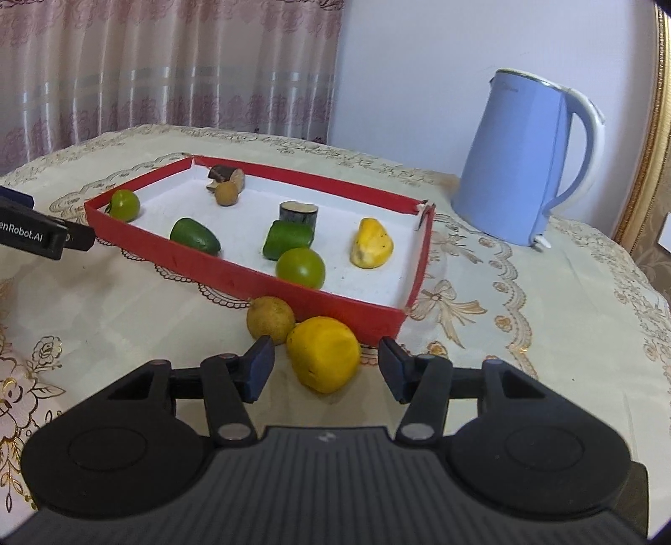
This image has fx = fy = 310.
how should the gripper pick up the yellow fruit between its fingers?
Close gently around its sides, don't squeeze hard.
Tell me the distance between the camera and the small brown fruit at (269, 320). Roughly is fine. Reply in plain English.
Maybe 18cm.
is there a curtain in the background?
Yes, a patterned curtain hangs at the back left.
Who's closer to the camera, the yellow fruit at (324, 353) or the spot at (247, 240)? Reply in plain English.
The yellow fruit at (324, 353), it seems.
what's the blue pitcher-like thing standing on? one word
Table
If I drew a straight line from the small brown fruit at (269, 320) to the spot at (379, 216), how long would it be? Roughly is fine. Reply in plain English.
It's about 21cm.
